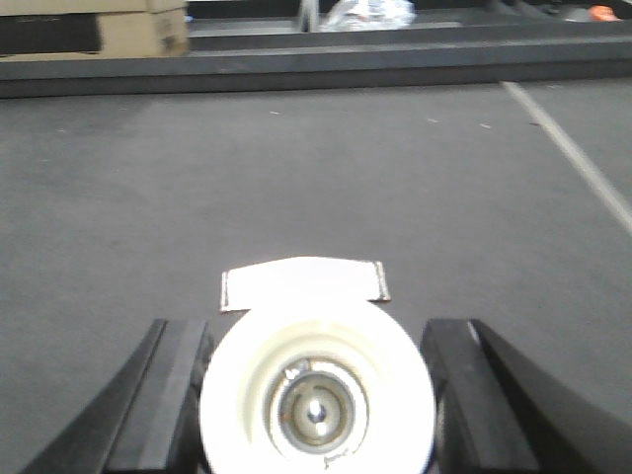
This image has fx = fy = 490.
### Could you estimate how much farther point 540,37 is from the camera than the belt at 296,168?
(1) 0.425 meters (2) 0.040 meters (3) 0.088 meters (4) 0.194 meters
1

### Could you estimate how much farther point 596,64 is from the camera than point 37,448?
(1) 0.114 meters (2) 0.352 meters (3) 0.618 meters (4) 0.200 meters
3

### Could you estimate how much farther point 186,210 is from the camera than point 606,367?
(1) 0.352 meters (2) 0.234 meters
2

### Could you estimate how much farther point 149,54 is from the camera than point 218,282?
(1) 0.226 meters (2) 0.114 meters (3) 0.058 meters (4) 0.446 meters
4

